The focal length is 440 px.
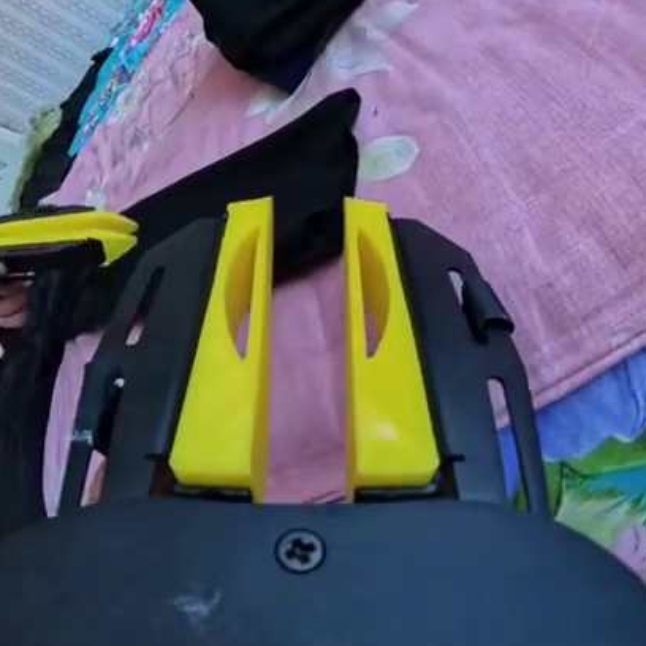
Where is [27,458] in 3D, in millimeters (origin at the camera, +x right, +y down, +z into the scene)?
(-425, 225, 575)

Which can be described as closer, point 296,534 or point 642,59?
point 296,534

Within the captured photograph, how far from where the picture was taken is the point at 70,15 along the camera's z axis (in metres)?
1.59

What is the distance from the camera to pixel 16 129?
200.8cm

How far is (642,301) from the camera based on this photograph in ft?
0.47

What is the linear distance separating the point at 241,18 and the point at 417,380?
0.40 meters

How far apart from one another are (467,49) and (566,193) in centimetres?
11.9

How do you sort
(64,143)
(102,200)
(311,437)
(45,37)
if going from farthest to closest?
(45,37) > (64,143) > (102,200) > (311,437)

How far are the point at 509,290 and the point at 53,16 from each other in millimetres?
2442

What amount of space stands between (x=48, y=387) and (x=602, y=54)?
0.71 metres

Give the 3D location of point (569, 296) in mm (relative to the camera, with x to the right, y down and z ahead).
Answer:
(95, -6, 160)

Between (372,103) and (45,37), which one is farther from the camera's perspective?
(45,37)

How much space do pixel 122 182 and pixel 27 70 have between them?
78.27 inches

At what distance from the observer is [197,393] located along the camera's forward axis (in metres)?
0.07

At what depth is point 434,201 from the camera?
21.2 cm

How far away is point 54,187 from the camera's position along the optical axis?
3.829 feet

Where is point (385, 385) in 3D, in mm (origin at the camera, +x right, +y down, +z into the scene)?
(11, 11, 77)

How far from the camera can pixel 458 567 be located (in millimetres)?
52

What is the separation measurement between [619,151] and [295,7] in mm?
298

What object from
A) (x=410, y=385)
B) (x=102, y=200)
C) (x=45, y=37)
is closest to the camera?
(x=410, y=385)

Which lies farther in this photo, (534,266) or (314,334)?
(314,334)

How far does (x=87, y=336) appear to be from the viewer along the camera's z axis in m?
0.52

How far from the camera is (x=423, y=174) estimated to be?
220 millimetres
